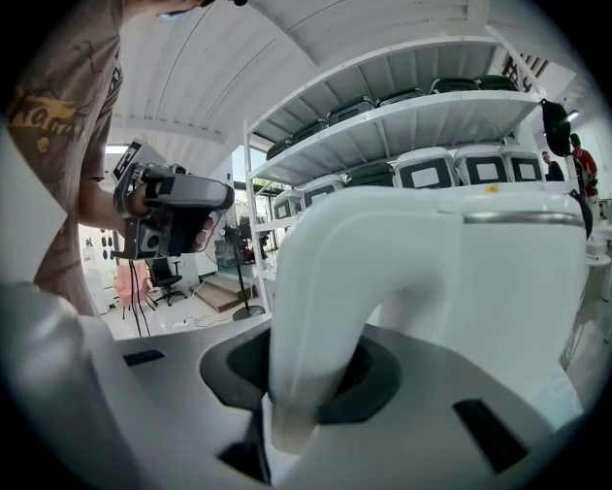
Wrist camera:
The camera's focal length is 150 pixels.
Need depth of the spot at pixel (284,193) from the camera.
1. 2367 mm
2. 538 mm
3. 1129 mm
3.
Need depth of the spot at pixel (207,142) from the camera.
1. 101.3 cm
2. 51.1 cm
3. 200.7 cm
3.
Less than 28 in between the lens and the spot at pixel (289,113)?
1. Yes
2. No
2.
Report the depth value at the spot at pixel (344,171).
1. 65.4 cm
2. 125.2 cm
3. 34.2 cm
2.
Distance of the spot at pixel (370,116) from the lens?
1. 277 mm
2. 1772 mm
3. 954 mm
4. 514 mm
4.
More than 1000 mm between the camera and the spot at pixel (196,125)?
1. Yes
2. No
1.
